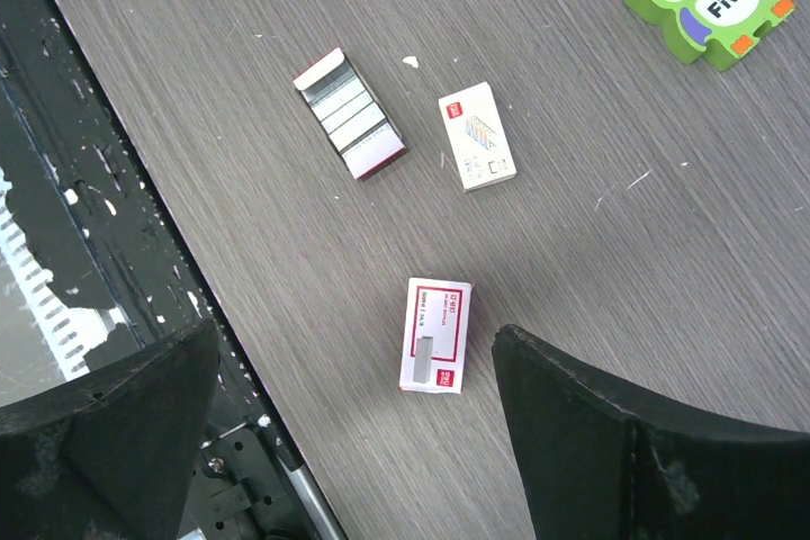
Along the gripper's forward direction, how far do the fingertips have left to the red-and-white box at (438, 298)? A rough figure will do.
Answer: 9 cm.
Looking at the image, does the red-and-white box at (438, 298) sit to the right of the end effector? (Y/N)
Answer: Y.
